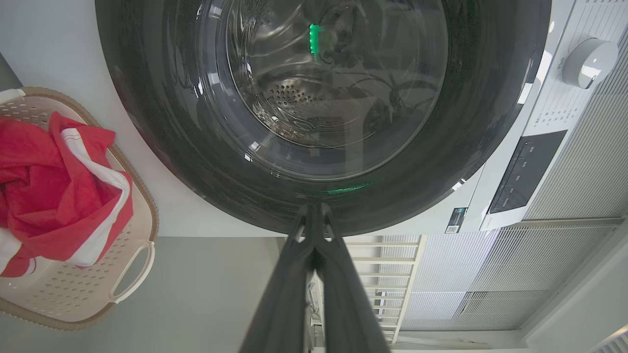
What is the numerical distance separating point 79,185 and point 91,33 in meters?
0.182

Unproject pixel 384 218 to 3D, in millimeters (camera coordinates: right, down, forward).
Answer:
(106, 71, 356)

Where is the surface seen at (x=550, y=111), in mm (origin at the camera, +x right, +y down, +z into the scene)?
(304, -77, 295)

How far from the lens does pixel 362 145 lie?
0.348 m

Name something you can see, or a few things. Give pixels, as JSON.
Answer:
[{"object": "drum", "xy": [303, 98]}]

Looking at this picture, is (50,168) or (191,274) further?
(191,274)

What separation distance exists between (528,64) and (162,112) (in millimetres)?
405

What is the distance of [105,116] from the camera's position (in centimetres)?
33.4

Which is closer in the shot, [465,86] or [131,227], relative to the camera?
[465,86]

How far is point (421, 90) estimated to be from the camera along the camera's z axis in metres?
0.291

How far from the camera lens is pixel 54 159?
0.857ft

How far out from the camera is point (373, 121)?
1.107ft

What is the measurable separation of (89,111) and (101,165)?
4.42 inches

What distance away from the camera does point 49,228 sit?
244 mm

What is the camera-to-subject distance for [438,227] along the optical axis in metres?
0.426

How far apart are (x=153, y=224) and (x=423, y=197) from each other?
1.465ft

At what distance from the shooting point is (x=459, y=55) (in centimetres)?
25.3

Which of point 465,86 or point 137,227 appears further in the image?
point 137,227
